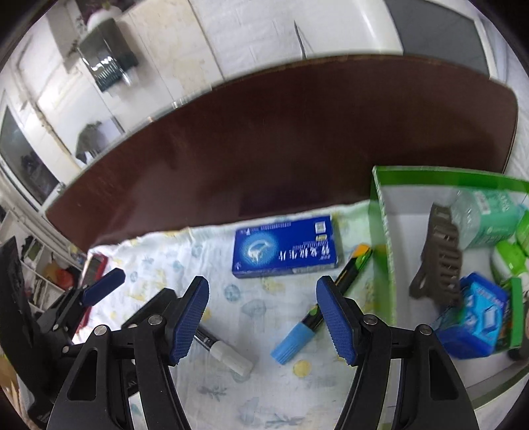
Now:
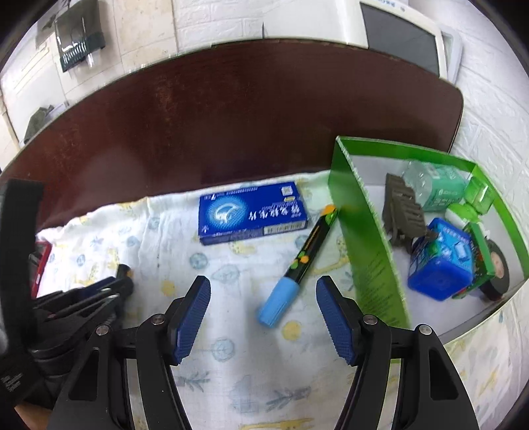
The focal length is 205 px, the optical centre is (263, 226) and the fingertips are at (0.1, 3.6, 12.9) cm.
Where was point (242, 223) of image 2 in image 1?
[272, 262]
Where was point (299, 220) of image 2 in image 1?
[328, 262]
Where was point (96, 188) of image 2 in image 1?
[144, 213]
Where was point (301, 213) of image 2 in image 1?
[330, 255]
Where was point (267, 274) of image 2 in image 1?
[290, 314]
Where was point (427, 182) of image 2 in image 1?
[474, 219]
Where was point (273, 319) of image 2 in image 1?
[285, 358]
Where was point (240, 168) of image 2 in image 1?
[277, 198]
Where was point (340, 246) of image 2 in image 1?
[368, 290]
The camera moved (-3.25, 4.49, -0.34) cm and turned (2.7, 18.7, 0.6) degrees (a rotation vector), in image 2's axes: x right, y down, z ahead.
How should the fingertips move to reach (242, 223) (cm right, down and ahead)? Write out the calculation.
Match in image 1: (272, 262)
Lens distortion: small
With the camera's turn undone = (272, 262) rotated by (-2.7, -18.7, -0.6) degrees = (204, 274)
Parallax in y = 274 - 223 = 51 px
Pixels from centre = 274 - 226 = 48 px
Depth = (focal length · move down - pixels from centre · move ahead) / parallax = (205 · 4.49 - 48 · (-0.34)) / 51 = (920.45 - (-16.32)) / 51 = 936.77 / 51 = 18.4 cm
Right of the camera = (x - centre x) · depth / focal length = (242 - 263) · 18.4 / 205 = -1.9 cm
Down from the camera = (y - centre y) · depth / focal length = (223 - 226) · 18.4 / 205 = -0.3 cm
From the fingertips = (right, down, depth) - fingertips = (-1.9, -0.3, 18.4) - (0.1, 3.6, 12.9) = (-2.0, -3.9, 5.5) cm
If I closed now, would that point be between the fingertips? no
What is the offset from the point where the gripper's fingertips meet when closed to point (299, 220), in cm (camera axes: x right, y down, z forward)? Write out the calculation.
Match in image 1: (328, 262)
Lens distortion: small
With the camera's turn undone = (328, 262) rotated by (-2.7, -18.7, -0.6) degrees = (260, 270)
Parallax in y = 270 - 220 = 50 px
Pixels from centre = 270 - 226 = 44 px
Depth = (focal length · move down - pixels from centre · move ahead) / parallax = (205 · 4.49 - 44 · (-0.34)) / 50 = (920.45 - (-14.96)) / 50 = 935.41 / 50 = 18.7 cm
Right of the camera = (x - centre x) · depth / focal length = (299 - 263) · 18.7 / 205 = 3.3 cm
Down from the camera = (y - centre y) · depth / focal length = (220 - 226) · 18.7 / 205 = -0.5 cm
From the fingertips = (right, down, depth) - fingertips = (3.3, -0.5, 18.7) - (0.1, 3.6, 12.9) = (3.2, -4.1, 5.8) cm
If I closed now, would that point be between the fingertips? no
